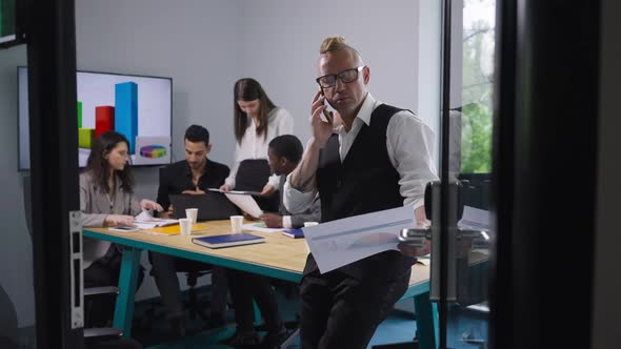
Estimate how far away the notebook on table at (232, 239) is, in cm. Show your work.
Opposite edges: (194, 243), (263, 237)
Real span ≈ 35.1 cm
Span in pixels = √((263 − 194)² + (243 − 237)²) = 69 px
Focal length ≈ 580 px
Distance = focal length × real span ÷ span in pixels = 580 × 35.1 ÷ 69 = 295.0 cm
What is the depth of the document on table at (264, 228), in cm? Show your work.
Opposite edges: (243, 225), (284, 229)
Real span ≈ 24.6 cm
Span in pixels = √((284 − 243)² + (229 − 225)²) = 41 px
Distance = focal length × real span ÷ span in pixels = 580 × 24.6 ÷ 41 = 348.0 cm
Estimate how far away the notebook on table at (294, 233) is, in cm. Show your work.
Opposite edges: (282, 233), (303, 232)
Real span ≈ 11.4 cm
Span in pixels = √((303 − 282)² + (233 − 232)²) = 21 px
Distance = focal length × real span ÷ span in pixels = 580 × 11.4 ÷ 21 = 314.9 cm
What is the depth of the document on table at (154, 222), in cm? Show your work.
Opposite edges: (134, 220), (178, 221)
Real span ≈ 27.7 cm
Span in pixels = √((178 − 134)² + (221 − 220)²) = 44 px
Distance = focal length × real span ÷ span in pixels = 580 × 27.7 ÷ 44 = 365.1 cm
